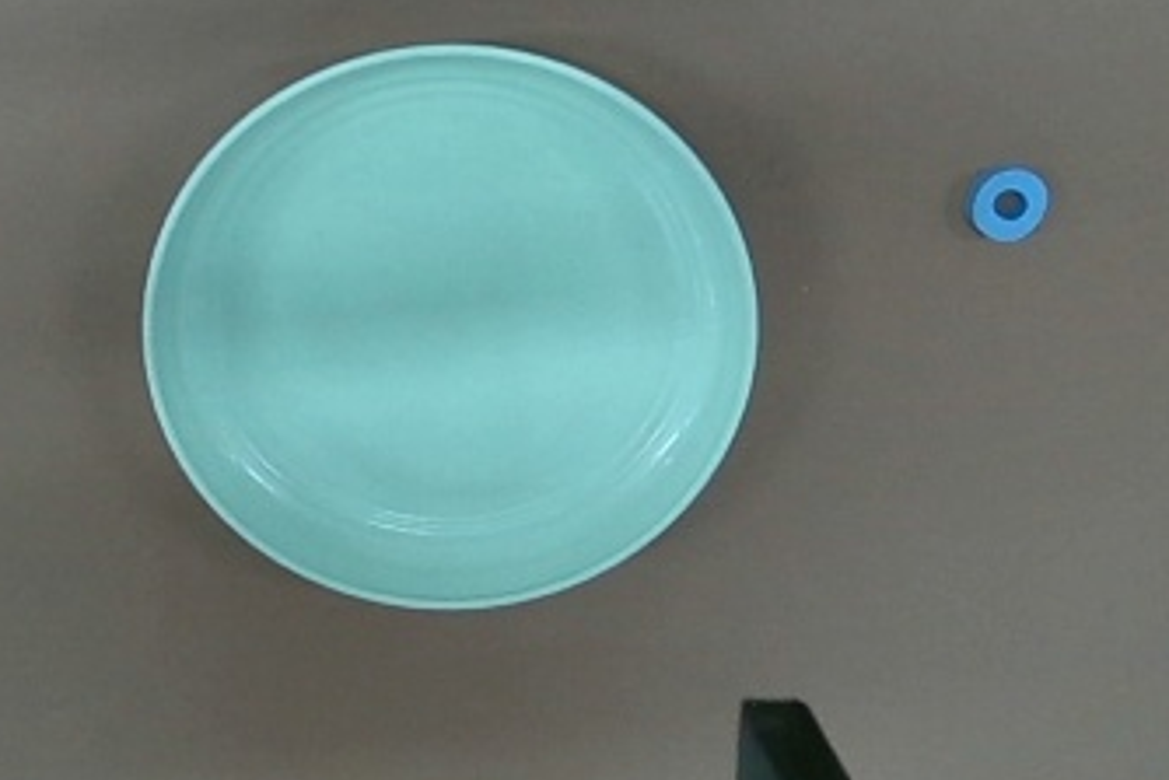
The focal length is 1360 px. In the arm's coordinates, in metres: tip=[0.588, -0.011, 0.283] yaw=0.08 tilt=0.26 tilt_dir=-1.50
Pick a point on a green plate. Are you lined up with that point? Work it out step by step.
Green plate: at (453, 306)
Where the gripper would land: (395, 105)
Offset right in the image ≈ 0.017 m
Offset up in the image ≈ -0.070 m
Image right, in the arm's axes = (cos(yaw), sin(yaw)) = (cos(0.08), sin(0.08)) = (0.997, 0.080)
Image up, in the arm's axes = (-sin(yaw), cos(yaw)) = (-0.080, 0.997)
Move = offset right · image right + offset up · image up = 0.017 · (0.997, 0.080) + (-0.070) · (-0.080, 0.997) = (0.023, -0.068) m
Goal = tip + move = (0.588, -0.011) + (0.023, -0.068) = (0.611, -0.079) m
Length of the move = √(0.023² + (-0.068)²) = 0.072 m
Lined up (within 0.02 m)? 0.072 ≥ 0.02, so no
